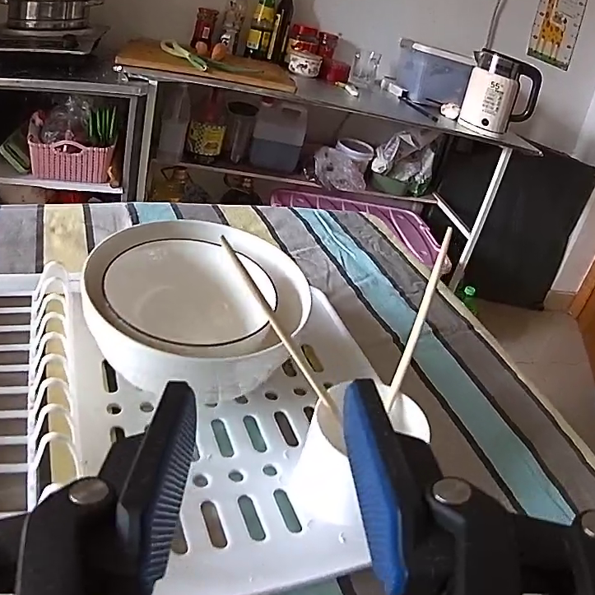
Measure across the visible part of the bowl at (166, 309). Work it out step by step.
True size ≈ 14.3 cm
Edges: (81, 291), (303, 328)
Apparent size = sqrt((303 - 81)^2 + (328 - 291)^2) = 225 px
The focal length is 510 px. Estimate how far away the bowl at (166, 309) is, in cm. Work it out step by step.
Distance from the camera = focal length * true size / apparent size = 510 * 14.3 / 225 = 32.4 cm
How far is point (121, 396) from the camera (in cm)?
33.2
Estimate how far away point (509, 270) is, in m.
1.899
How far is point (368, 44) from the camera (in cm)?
154.6
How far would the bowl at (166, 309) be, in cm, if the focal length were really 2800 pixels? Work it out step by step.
Distance from the camera = focal length * true size / apparent size = 2800 * 14.3 / 225 = 178.0 cm
